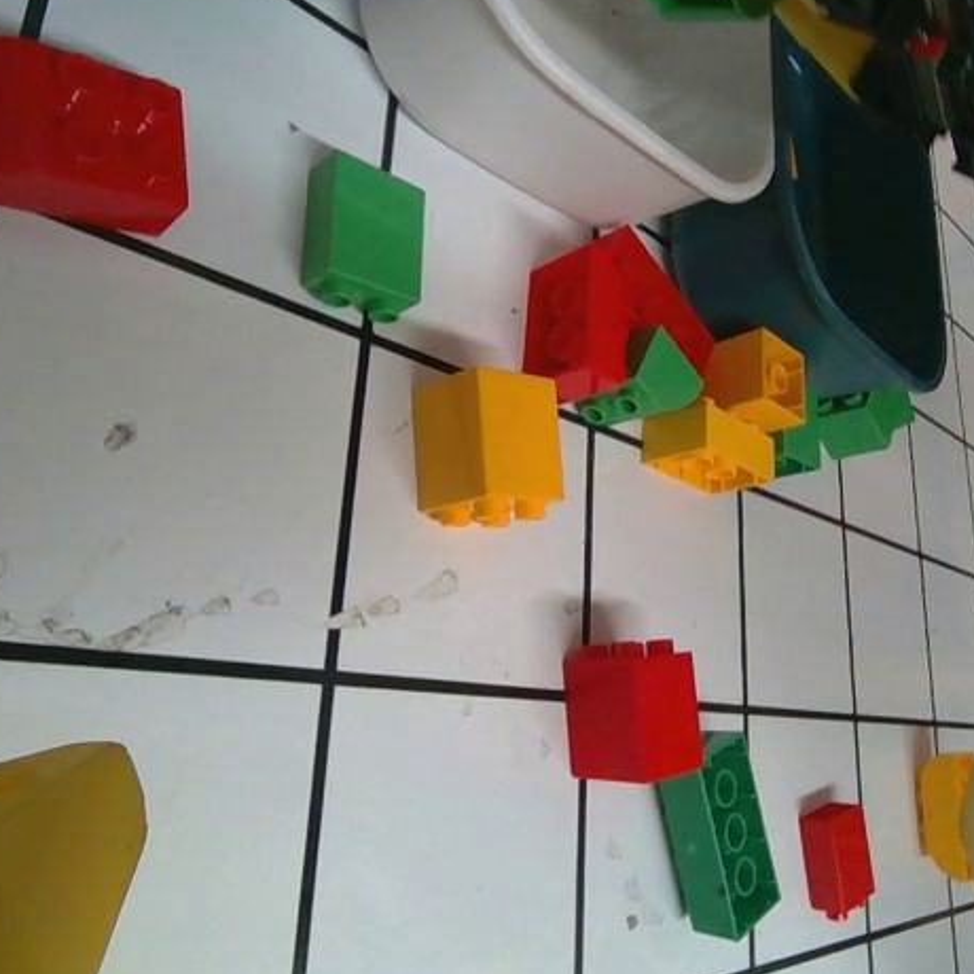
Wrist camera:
In the camera image, which side of the gripper is the red brick @ (634, 710) on: left or right?
Options: left | right
Answer:
right
As pictured, is the long green brick @ (725, 837) to the left or the right of the gripper fingers?
Options: right | left
Answer:
right
Direction check: does moving the yellow brick @ (488, 445) to the long green brick @ (725, 837) mean going left or right in the image?
Options: left | right
Answer:
right
The long green brick @ (725, 837) remains still. In the picture, must the yellow brick @ (488, 445) travel down or up to get to it?
Options: up | down
Answer:
down
in the photo, does the yellow brick @ (488, 445) have to go down or up to get to the red brick @ (634, 710)?
Options: up | down
Answer:
down
Does forward motion of 31 cm put the gripper's fingertips on the near side of the point level with the long green brick @ (725, 837)?
Options: Yes | No
Answer:
No
